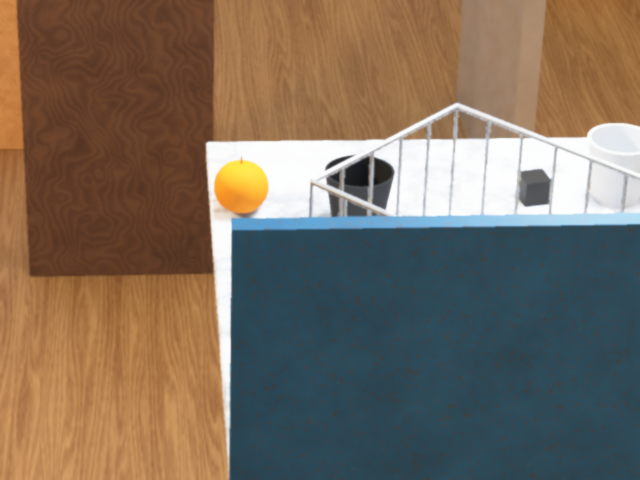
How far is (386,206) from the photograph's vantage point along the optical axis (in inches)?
97.92

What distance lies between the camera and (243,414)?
1787 mm

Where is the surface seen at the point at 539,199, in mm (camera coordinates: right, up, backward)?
(273, 50, -2571)

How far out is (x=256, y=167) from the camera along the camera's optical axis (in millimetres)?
2519

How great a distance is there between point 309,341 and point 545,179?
2.870ft

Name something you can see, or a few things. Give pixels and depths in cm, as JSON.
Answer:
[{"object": "cup", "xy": [620, 153], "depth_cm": 252.5}]

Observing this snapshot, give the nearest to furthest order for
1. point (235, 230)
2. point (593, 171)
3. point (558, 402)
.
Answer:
point (235, 230)
point (558, 402)
point (593, 171)

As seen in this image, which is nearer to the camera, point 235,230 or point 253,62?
point 235,230

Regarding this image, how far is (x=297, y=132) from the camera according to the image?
4746mm

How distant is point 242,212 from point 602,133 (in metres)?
0.465

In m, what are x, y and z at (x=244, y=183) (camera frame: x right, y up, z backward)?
(-0.091, 0.068, -2.500)

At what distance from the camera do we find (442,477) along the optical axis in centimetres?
183.9

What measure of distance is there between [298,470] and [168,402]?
198.5 cm

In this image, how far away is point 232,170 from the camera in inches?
98.75

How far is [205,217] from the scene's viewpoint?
13.513 ft

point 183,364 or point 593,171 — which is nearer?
point 593,171

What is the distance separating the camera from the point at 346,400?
1789 millimetres

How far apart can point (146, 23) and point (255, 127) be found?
2.933 feet
